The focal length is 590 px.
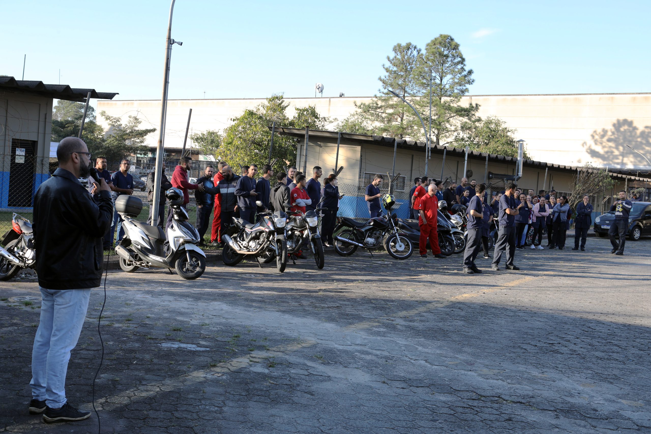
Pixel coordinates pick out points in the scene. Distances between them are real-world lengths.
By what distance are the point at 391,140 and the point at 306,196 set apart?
51.6 ft

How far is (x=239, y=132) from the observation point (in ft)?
133

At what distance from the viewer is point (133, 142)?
61312 mm

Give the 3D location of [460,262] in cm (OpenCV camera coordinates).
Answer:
(326, 110, 1422)

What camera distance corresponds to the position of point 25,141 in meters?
19.3

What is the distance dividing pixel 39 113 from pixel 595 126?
2215 inches

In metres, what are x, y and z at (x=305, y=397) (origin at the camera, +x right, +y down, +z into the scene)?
(-0.15, 1.37, 4.46)

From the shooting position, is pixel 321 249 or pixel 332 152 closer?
pixel 321 249

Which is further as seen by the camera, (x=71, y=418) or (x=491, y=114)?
(x=491, y=114)

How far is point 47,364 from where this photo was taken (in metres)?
3.83

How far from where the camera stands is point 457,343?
6285 mm

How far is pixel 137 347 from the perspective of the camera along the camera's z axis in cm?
548

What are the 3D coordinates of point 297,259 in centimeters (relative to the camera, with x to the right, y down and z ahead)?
(-62, 93, 1292)

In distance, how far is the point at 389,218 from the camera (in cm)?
1440

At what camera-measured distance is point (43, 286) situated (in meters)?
3.90

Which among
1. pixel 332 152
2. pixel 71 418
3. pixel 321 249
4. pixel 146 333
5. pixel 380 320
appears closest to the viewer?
pixel 71 418

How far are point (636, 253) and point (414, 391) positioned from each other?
18137mm

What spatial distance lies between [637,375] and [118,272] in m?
7.67

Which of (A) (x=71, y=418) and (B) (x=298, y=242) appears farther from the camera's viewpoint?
(B) (x=298, y=242)

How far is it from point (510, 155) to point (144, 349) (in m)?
47.8

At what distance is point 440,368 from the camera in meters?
5.40

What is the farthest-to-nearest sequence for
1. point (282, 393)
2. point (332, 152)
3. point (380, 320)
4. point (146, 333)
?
point (332, 152) > point (380, 320) > point (146, 333) > point (282, 393)

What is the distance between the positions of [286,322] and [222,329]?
82cm
